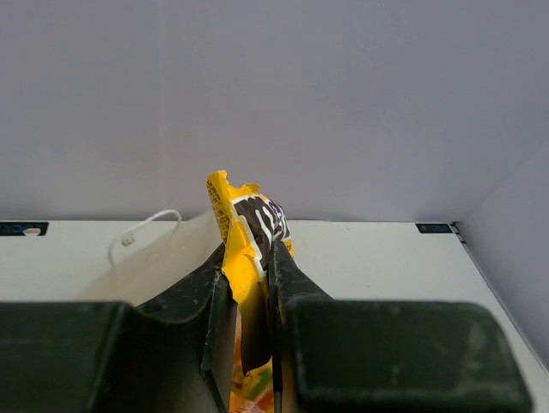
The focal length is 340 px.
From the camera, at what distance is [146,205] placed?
70.3 centimetres

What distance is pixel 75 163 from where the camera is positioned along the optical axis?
1.929 feet

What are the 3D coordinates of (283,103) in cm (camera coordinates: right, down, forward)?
(1.4, -17.3, 57.2)

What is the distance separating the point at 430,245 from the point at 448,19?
54.5 centimetres

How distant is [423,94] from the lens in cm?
60.7

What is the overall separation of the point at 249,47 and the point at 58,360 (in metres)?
0.519

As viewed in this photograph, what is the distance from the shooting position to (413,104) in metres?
0.620

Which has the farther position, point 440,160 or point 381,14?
point 440,160

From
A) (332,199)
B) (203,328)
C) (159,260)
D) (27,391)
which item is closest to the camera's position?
(27,391)

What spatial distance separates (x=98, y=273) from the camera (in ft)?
2.037

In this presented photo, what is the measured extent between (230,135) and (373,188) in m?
0.368

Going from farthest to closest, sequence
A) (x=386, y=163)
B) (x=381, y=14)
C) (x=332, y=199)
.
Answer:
(x=332, y=199)
(x=386, y=163)
(x=381, y=14)

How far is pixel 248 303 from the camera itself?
109 millimetres

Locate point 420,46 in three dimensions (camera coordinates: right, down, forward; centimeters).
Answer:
(23.1, -25.2, 53.6)

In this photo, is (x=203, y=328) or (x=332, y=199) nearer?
(x=203, y=328)

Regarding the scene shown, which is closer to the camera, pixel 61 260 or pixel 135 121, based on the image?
pixel 135 121

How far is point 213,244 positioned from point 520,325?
2.473 feet

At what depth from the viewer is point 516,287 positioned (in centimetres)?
81.5

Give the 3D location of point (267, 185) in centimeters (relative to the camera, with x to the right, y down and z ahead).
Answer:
(-1.5, -4.5, 72.2)

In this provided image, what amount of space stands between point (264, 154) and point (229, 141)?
0.245 feet

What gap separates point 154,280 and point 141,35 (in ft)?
1.082

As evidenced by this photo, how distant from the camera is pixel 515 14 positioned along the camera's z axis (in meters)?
0.521

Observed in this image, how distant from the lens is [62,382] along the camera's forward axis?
2.9cm
